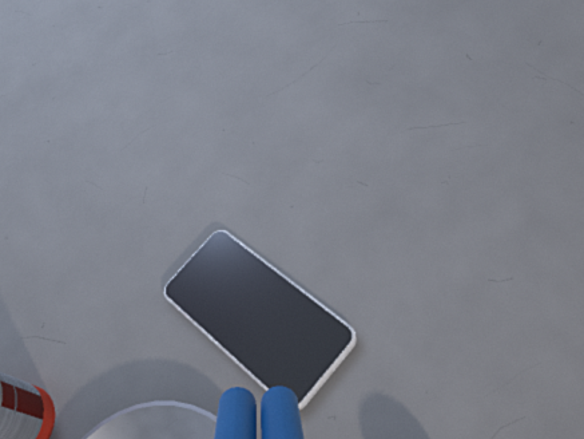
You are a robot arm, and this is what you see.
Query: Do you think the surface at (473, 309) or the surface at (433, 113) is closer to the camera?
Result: The surface at (473, 309) is closer.
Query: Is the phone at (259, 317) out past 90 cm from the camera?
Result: no
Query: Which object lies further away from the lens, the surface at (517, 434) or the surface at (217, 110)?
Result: The farther one is the surface at (217, 110).
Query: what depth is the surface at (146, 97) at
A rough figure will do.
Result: I'd estimate 60 cm.
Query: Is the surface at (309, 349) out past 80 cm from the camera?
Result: no
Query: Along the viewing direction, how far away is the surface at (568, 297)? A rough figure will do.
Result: Approximately 41 cm.
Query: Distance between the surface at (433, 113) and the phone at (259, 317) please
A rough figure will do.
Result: Around 22 cm, point to point.
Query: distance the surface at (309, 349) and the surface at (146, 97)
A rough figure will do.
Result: About 31 cm, straight-line.
